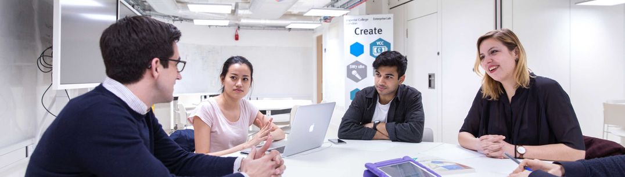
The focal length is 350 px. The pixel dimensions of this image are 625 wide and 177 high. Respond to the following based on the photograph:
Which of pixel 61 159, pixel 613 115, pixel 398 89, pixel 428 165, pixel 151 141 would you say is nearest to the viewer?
pixel 61 159

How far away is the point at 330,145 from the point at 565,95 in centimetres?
132

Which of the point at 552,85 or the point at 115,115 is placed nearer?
the point at 115,115

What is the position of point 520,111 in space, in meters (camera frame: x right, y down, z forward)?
(1.13, 0.12, 1.91)

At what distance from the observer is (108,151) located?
3.17 ft

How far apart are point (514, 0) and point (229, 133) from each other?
3.39m

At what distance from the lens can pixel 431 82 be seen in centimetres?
505

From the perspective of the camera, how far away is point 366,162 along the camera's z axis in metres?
1.81

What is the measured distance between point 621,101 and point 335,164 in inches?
125

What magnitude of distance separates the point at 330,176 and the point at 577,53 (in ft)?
11.1

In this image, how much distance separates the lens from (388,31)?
18.0ft

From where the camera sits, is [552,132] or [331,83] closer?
[552,132]

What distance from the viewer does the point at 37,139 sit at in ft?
8.63

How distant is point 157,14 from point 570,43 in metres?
7.77

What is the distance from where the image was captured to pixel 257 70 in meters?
9.71

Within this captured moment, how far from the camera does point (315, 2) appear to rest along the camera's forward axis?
8.20m

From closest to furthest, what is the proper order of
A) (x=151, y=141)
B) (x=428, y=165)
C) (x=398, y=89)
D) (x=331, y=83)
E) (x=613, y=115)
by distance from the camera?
(x=151, y=141), (x=428, y=165), (x=398, y=89), (x=613, y=115), (x=331, y=83)

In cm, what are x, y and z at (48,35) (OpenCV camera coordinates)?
(-209, -42, 278)

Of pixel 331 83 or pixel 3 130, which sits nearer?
pixel 3 130

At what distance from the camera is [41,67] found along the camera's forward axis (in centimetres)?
267

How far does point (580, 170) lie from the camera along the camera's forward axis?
4.51 feet

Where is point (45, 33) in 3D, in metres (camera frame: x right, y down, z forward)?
(-2.08, -0.43, 2.74)

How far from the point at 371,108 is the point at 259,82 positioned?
738 cm
